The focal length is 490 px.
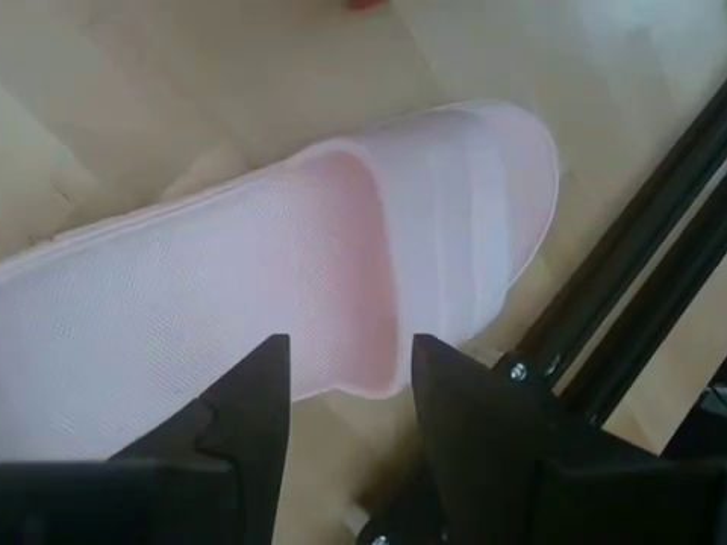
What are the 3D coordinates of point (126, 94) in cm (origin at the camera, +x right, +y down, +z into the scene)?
(-8.6, -6.4, 16.9)

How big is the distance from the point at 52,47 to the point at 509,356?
9.60 inches

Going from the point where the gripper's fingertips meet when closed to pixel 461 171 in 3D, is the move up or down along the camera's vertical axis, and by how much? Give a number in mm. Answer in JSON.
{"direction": "up", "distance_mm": 57}

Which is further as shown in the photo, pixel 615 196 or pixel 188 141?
pixel 615 196

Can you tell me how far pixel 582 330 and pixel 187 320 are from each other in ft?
0.707

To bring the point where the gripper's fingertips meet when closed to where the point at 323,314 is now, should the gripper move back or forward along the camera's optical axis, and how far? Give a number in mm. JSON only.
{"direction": "forward", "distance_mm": 87}

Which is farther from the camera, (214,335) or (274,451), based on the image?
(214,335)

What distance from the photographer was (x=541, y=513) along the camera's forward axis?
62mm

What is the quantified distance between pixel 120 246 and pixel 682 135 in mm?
341

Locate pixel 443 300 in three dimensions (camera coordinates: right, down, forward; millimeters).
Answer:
(30, 11, 194)

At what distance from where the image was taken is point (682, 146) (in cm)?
32.5

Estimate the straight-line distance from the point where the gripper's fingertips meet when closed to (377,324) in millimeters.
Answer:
84

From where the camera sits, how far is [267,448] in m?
0.068

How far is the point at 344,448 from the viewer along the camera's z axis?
0.240 meters

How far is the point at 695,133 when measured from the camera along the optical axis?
0.327m

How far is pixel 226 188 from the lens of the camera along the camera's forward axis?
7.09 inches

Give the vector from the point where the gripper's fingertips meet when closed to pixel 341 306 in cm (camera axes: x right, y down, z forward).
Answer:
(-0.9, -0.5, 8.7)

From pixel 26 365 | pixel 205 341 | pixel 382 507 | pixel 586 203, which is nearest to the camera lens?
pixel 26 365

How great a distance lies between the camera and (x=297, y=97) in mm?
201

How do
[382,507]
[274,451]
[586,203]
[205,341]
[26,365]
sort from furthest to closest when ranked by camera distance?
1. [586,203]
2. [382,507]
3. [205,341]
4. [26,365]
5. [274,451]

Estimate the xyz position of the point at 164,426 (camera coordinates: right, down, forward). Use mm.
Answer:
(-25, 19, 59)

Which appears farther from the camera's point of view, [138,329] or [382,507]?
[382,507]

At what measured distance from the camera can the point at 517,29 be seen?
252 mm

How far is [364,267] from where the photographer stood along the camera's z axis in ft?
0.625

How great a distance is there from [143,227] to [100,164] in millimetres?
30

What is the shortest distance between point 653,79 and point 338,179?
9.21 inches

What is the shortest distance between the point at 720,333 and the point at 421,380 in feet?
1.253
